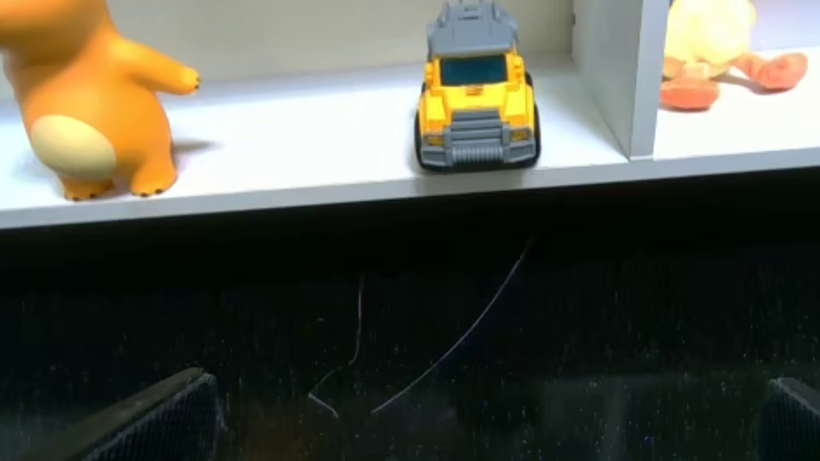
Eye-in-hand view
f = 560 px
> If I poke the left side of the duck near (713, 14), as seen in the image, does it move closer to the yellow plastic toy truck?
No
> Name the side of the yellow plastic toy truck where the duck is, left or right.
Right
